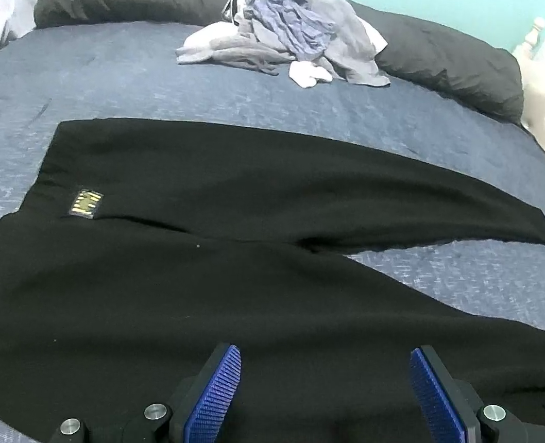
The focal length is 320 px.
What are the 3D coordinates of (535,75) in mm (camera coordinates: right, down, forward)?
(1119, -719, 950)

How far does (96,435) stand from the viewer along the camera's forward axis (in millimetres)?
63

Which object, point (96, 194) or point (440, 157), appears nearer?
point (96, 194)

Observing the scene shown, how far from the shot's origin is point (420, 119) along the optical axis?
2.388 ft

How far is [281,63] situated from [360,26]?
33.9 cm

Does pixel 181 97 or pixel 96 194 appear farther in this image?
pixel 181 97

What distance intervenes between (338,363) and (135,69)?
620 mm

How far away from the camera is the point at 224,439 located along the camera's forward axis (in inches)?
6.98

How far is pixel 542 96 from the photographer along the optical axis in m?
0.922

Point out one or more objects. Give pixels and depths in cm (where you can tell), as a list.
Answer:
- small yellow label (85, 204): 27.1 cm
- blue bedspread (14, 82)

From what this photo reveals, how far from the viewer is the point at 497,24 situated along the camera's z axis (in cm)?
97.5

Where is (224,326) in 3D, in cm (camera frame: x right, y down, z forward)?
(-3.8, 7.9, 23.5)

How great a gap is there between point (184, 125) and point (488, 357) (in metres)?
0.457

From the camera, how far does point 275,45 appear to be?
0.708 metres

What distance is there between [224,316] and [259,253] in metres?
0.070

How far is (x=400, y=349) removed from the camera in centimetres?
25.5

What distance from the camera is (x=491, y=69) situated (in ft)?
2.905

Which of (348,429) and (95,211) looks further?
(95,211)
